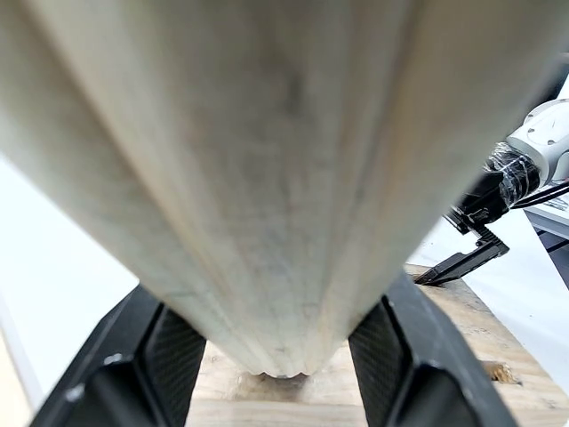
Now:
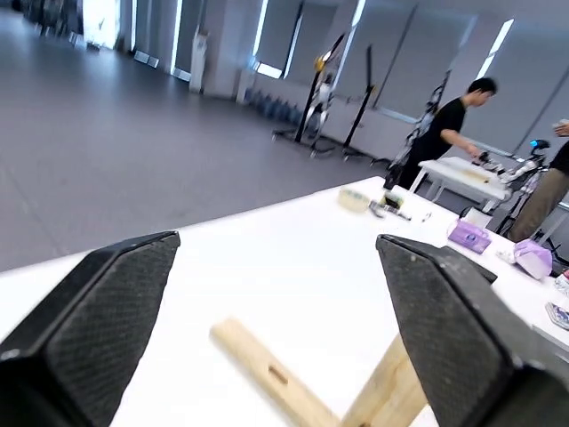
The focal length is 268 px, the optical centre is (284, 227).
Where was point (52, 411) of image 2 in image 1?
on the gripper
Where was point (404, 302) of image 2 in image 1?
on the gripper
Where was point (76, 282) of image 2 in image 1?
on the gripper
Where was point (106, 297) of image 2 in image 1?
on the gripper
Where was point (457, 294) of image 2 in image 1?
on the gripper
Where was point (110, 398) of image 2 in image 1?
on the gripper
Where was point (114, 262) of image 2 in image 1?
on the gripper
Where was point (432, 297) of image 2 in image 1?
on the gripper
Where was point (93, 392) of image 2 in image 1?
on the gripper
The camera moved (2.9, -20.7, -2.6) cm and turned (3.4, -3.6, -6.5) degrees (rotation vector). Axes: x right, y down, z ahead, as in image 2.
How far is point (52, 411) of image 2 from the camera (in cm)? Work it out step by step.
In image 1: it moves with the camera, so can't triangulate
Depth ≈ 4.8 cm
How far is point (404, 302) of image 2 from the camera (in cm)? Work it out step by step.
In image 1: it moves with the camera, so can't triangulate
Depth ≈ 7.9 cm
